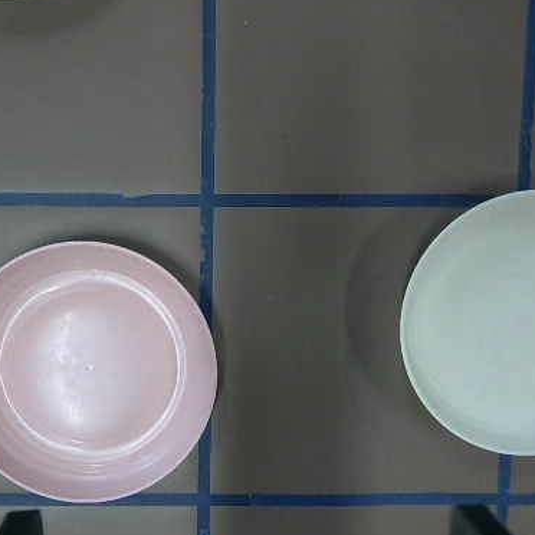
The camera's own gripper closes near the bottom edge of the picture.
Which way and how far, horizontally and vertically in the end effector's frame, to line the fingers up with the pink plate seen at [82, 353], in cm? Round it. It's 10 centimetres left and 4 centimetres down.
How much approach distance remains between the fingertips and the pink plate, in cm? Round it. 37 centimetres in the pointing direction.
